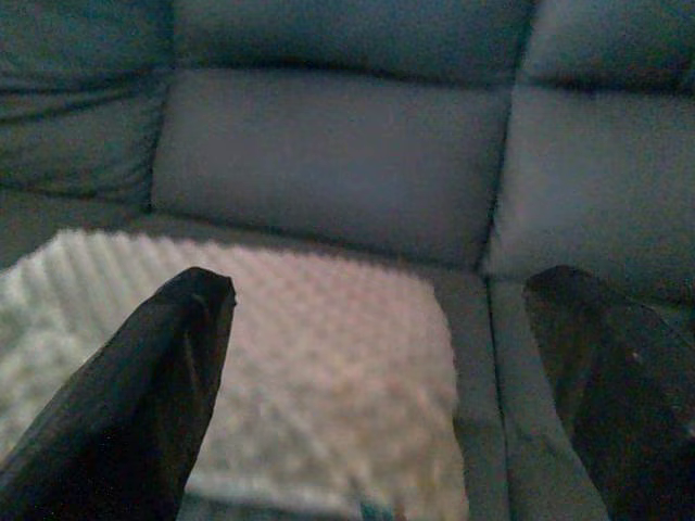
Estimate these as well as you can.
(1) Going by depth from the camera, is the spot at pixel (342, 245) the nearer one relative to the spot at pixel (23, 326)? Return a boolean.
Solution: false
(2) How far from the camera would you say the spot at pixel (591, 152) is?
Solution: about 55.9 centimeters
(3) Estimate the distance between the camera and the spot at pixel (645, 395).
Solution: about 6.2 centimeters
